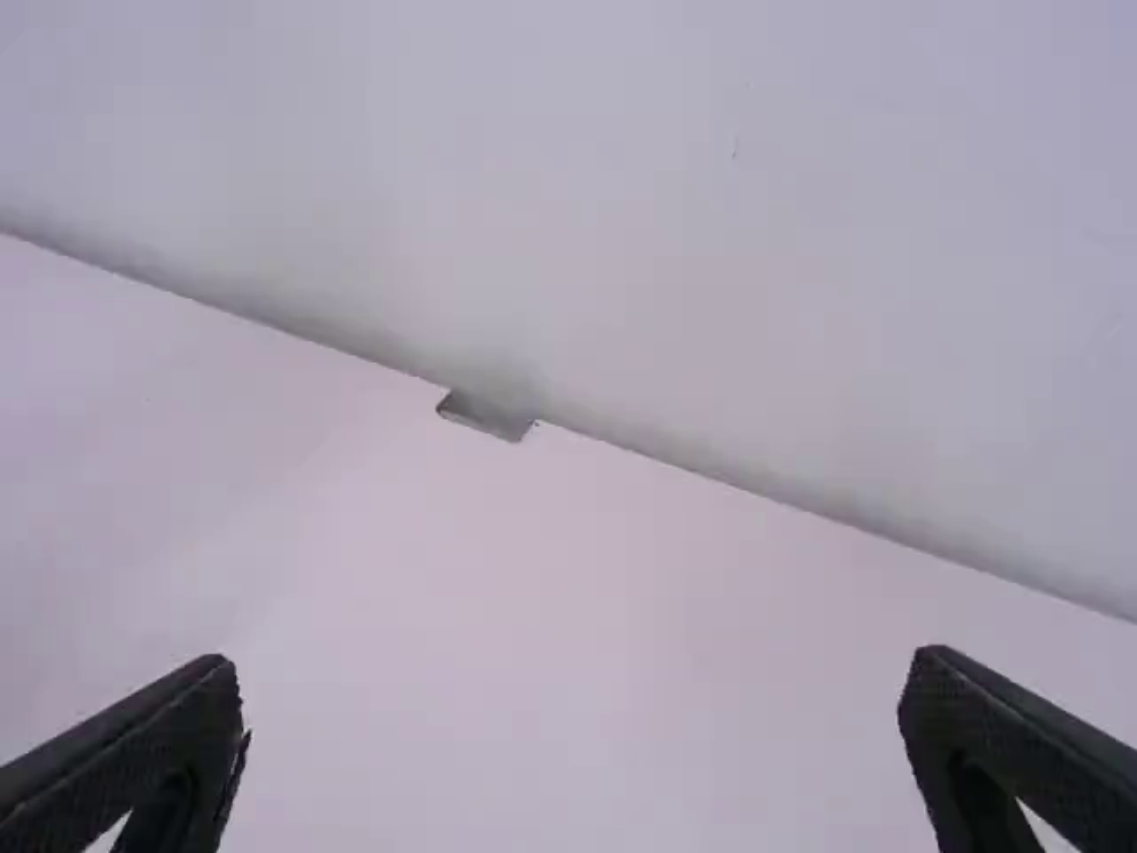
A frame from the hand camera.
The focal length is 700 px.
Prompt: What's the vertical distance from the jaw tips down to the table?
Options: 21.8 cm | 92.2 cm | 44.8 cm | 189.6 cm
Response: 21.8 cm

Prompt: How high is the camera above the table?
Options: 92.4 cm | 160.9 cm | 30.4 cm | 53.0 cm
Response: 30.4 cm

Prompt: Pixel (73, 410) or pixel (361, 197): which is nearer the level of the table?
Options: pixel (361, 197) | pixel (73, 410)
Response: pixel (73, 410)

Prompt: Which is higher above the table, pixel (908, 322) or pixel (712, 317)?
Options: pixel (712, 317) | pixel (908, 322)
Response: pixel (908, 322)

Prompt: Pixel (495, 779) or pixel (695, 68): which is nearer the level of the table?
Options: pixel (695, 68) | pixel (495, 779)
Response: pixel (495, 779)

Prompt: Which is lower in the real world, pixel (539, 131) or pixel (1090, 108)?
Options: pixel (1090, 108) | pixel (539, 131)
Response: pixel (539, 131)

